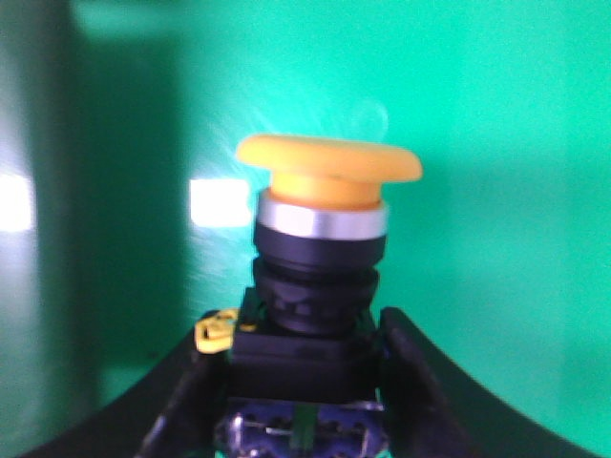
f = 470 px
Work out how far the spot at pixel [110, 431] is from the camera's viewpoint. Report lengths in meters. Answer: About 0.066 meters from the camera.
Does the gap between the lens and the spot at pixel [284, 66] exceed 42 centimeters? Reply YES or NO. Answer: NO
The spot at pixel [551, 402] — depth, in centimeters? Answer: I'd estimate 18.0 centimeters.
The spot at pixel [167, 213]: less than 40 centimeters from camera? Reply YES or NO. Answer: YES
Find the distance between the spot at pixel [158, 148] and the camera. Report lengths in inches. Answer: I'd estimate 6.9 inches.
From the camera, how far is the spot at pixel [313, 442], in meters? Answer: Around 0.094 meters.
